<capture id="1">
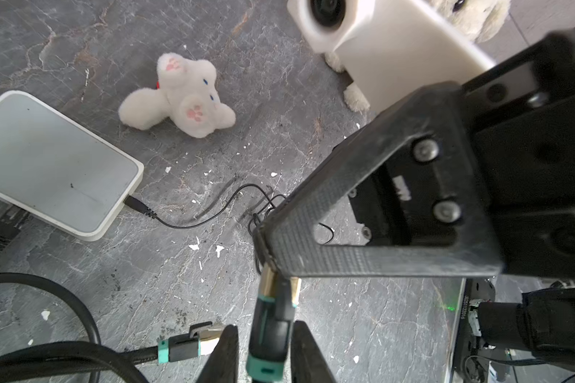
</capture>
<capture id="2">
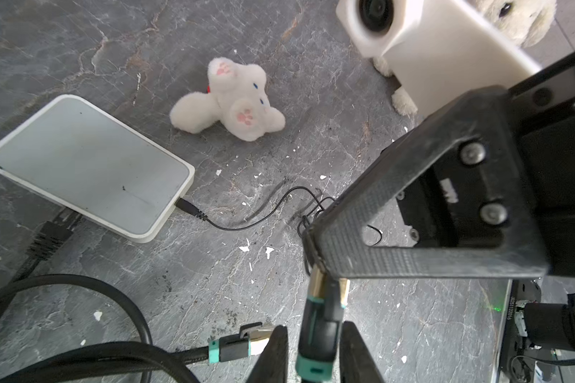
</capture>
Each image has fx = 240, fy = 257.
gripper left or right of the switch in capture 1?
right
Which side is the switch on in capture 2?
left
